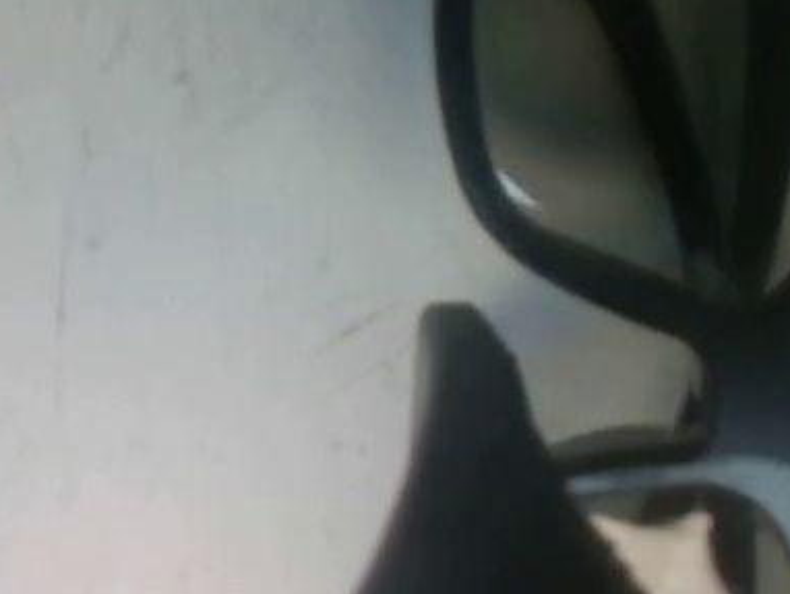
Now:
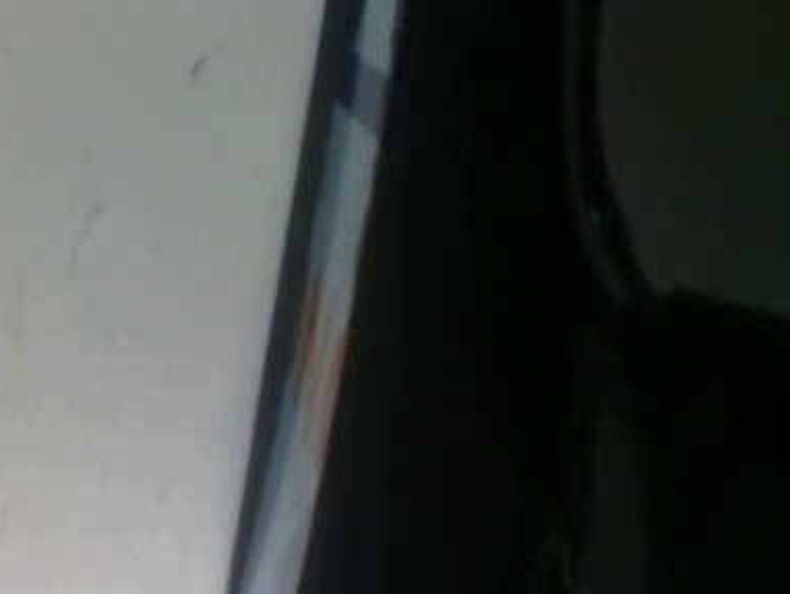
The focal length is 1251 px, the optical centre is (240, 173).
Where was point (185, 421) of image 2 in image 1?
out of view
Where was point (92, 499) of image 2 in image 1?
out of view
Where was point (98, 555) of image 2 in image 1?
out of view
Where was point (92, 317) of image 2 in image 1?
out of view
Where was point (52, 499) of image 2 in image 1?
out of view
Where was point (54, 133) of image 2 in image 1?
out of view
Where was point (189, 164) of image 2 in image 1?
out of view
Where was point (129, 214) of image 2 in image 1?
out of view
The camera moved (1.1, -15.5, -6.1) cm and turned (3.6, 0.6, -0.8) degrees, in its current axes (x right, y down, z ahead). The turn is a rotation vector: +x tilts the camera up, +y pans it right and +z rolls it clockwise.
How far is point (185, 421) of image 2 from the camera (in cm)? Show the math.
In image 1: out of view, so can't triangulate
Depth by eye ≈ 18.3 cm
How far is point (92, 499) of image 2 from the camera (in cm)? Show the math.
In image 1: out of view, so can't triangulate
Depth by eye ≈ 18.4 cm
